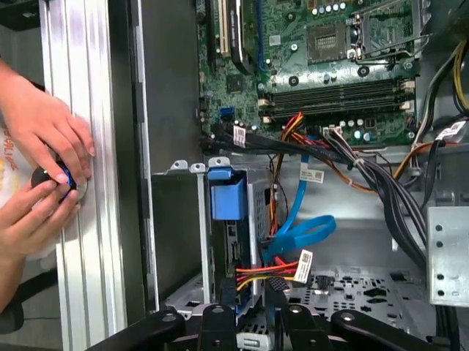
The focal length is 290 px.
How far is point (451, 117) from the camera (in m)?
0.295
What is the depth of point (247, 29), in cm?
29.2
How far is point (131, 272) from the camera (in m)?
0.232
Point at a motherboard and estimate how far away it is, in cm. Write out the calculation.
Position in the image: (334, 61)
Edge pixels: (199, 73), (418, 73)
Span in the image = 418 - 199 = 219 px
Physical span: about 24.6 cm
Distance = focal length * physical span / span in the image = 290 * 24.6 / 219 = 32.6 cm
